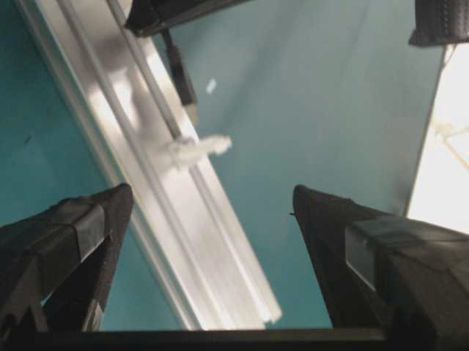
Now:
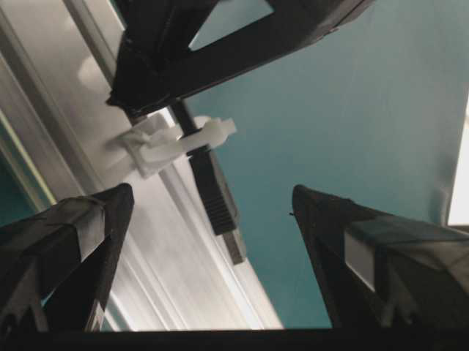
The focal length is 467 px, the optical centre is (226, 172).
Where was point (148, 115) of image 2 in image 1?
[183, 133]
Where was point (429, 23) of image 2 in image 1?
[392, 78]
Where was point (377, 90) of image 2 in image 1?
[346, 127]
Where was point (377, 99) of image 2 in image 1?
[346, 133]
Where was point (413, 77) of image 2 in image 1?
[377, 118]
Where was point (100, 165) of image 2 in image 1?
[153, 161]
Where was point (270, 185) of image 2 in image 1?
[261, 188]
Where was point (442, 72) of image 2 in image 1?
[402, 115]
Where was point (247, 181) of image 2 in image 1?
[245, 184]
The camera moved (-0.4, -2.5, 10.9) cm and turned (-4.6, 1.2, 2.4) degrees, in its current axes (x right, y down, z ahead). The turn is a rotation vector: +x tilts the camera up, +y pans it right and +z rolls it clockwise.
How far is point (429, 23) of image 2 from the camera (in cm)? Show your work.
Same point in image 1: (392, 78)
Lens distortion: small
Corrected for the turn = (392, 78) rotated by (4.6, -1.2, -2.4) degrees = (379, 32)
Shift in x = 379 - 429 = -50 px
Pixels from centre = 379 - 226 = 153 px
Depth = (focal length · move right - pixels from centre · move ahead) / shift = (467 · (-0.4) - 153 · 10.9) / (-50) = (-186.8 - 1667.7) / (-50) = -1854.5 / (-50) = 37.1 cm
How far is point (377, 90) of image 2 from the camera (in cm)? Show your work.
Same point in image 1: (346, 127)
Lens distortion: small
Corrected for the turn = (346, 127) rotated by (4.6, -1.2, -2.4) degrees = (334, 84)
Shift in x = 334 - 377 = -43 px
Pixels from centre = 334 - 226 = 108 px
Depth = (focal length · move right - pixels from centre · move ahead) / shift = (467 · (-0.4) - 108 · 10.9) / (-43) = (-186.8 - 1177.2) / (-43) = -1364 / (-43) = 31.7 cm
